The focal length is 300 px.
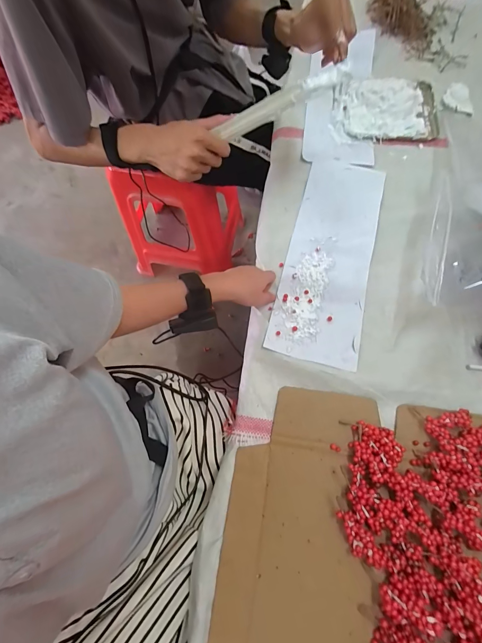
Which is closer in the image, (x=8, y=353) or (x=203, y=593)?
(x=8, y=353)

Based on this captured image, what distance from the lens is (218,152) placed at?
1.479ft

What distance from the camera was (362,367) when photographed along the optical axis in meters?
0.443

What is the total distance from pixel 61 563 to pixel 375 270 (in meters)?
0.533

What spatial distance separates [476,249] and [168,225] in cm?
121.1

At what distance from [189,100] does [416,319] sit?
61.2 cm

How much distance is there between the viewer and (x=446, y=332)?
46.9cm

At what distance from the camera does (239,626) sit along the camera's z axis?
33.7 cm

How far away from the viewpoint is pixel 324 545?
36.1cm

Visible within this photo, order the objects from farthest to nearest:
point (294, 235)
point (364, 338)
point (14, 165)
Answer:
1. point (14, 165)
2. point (294, 235)
3. point (364, 338)

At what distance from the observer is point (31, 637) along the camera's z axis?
0.180 metres

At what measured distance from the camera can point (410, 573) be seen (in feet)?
1.101

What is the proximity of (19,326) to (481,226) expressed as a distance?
2.000 feet

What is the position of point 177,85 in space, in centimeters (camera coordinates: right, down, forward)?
(-12.7, -47.8, 61.8)

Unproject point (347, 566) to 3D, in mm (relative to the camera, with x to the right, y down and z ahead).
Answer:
(130, 299, 351)

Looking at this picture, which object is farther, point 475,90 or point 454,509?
point 475,90

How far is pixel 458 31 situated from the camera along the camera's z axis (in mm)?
755

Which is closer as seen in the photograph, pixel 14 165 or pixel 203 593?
pixel 203 593

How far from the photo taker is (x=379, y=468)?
376mm

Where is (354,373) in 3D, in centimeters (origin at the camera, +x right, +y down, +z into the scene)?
(17.0, 7.9, 43.8)

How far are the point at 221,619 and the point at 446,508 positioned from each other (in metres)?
0.305

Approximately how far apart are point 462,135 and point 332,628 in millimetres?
863

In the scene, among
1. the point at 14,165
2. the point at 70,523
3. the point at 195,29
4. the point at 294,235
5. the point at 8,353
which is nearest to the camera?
the point at 8,353
